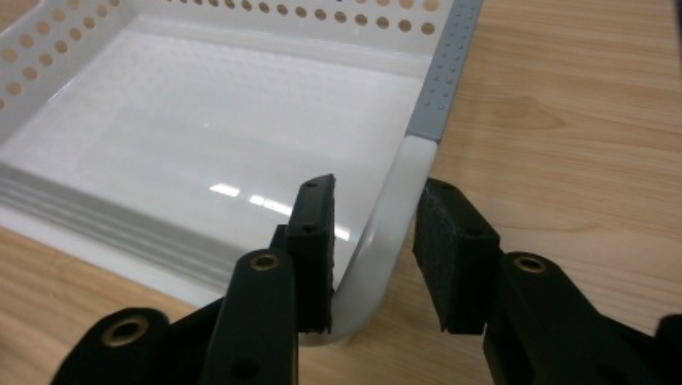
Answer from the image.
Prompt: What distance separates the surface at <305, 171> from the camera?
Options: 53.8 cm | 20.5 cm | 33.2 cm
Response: 20.5 cm

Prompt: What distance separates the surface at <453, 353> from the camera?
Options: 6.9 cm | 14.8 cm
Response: 14.8 cm

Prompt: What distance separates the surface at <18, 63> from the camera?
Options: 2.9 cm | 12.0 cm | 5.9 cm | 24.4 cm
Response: 24.4 cm

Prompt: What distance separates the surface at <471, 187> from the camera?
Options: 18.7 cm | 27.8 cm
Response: 18.7 cm

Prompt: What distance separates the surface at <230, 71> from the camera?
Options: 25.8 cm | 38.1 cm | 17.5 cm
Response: 25.8 cm

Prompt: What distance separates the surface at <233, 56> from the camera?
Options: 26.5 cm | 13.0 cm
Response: 26.5 cm

